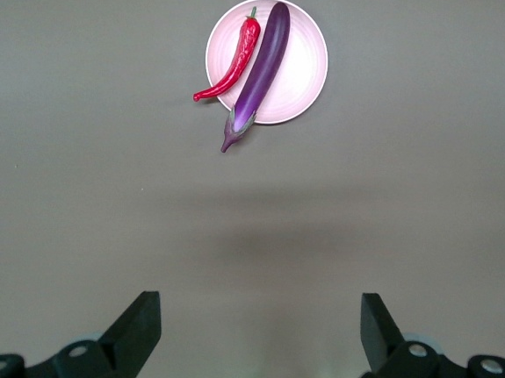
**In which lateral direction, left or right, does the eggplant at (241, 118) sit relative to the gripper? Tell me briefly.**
The eggplant lies to the gripper's left.

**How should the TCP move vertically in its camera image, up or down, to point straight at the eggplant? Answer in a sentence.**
Judging by the wrist camera, the tool tip reaches alignment with the eggplant by moving up.

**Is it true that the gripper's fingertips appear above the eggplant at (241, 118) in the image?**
No.

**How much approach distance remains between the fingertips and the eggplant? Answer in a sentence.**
Projected onto the approach axis, the distance from the fingertips to the eggplant comes to 38 centimetres.

